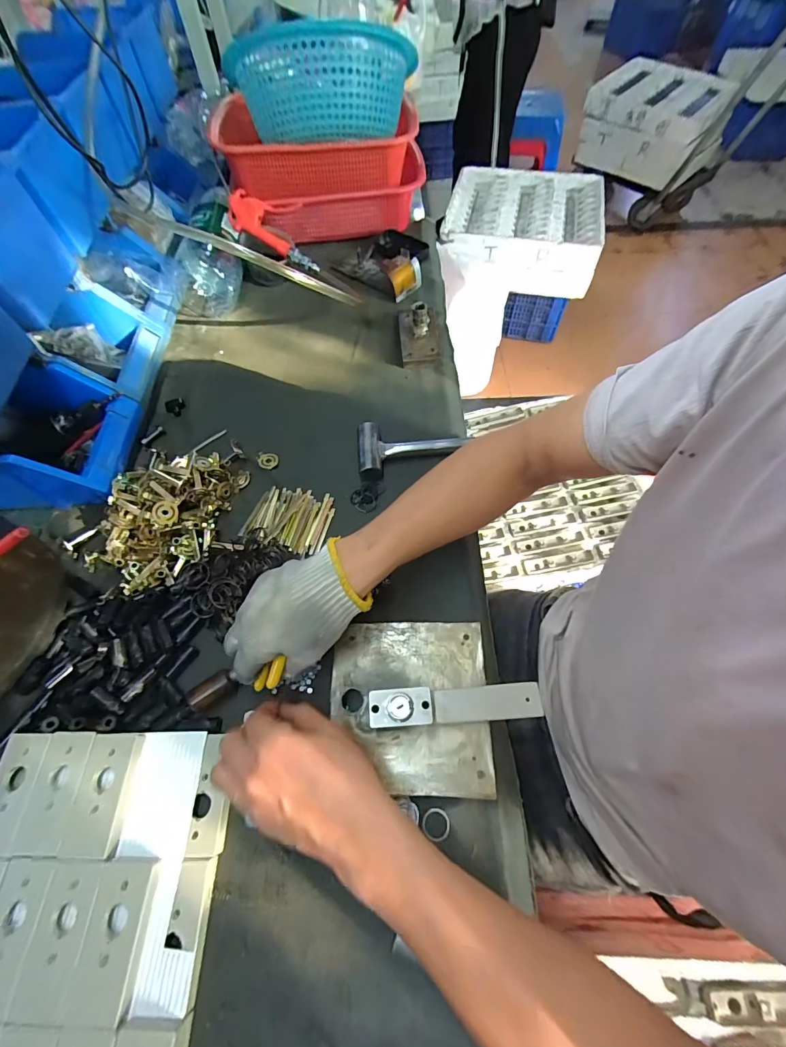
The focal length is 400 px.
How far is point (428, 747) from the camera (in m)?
0.374
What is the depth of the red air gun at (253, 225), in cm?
70.4
